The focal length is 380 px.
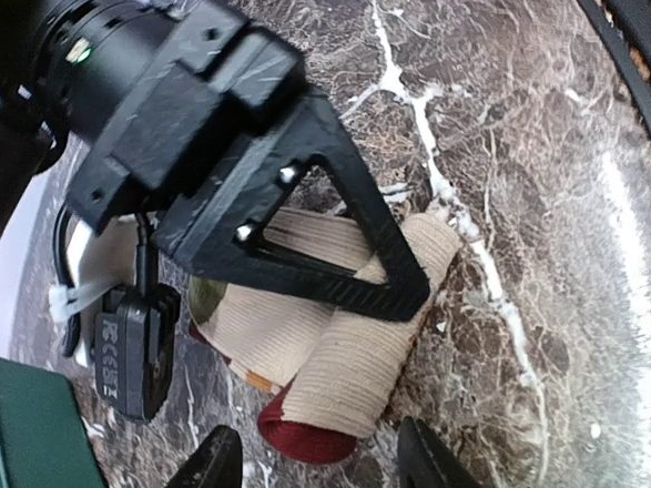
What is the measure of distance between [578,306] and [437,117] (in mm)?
104

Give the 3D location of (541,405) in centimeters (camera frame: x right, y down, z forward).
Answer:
(7.5, 5.6, 10.9)

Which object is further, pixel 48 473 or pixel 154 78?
pixel 48 473

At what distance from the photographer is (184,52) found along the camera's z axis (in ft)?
0.240

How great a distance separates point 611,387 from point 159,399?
172 millimetres

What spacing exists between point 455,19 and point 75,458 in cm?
38.3

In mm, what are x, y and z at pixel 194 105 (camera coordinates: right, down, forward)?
(-28, -30, 76)

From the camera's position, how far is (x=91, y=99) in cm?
10.0

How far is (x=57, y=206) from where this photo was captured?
433mm

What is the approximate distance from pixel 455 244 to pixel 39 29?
0.174m

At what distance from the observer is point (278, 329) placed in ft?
0.536

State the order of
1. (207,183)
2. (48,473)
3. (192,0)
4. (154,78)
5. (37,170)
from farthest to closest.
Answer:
(192,0) > (48,473) > (37,170) > (207,183) > (154,78)

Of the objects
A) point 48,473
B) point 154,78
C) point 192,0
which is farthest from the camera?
point 192,0

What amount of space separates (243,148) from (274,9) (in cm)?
25.0

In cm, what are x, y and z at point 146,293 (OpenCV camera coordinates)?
(-6.4, 1.8, 12.7)

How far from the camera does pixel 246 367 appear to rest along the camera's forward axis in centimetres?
16.8

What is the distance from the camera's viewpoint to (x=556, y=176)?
0.130 meters

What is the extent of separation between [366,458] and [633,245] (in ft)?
0.427

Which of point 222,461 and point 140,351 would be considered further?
point 140,351

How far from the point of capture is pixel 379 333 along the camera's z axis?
0.127 m

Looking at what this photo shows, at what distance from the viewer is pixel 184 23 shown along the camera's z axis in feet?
0.236

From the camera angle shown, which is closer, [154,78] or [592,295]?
[154,78]

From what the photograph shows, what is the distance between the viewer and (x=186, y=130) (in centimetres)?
7.6
